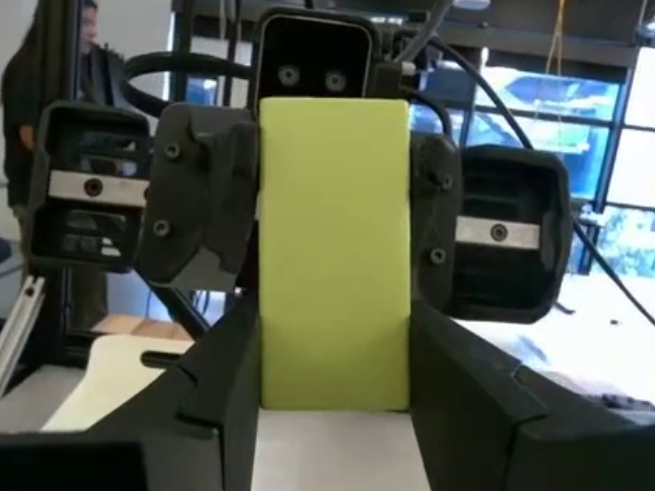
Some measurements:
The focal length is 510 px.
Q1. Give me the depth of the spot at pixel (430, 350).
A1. 3.4in.

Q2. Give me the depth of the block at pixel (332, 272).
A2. 3.7in.

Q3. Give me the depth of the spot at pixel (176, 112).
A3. 6.1in.

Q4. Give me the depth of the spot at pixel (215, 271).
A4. 5.9in.

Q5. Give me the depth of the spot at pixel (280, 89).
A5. 7.9in.

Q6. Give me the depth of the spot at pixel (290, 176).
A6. 3.8in.

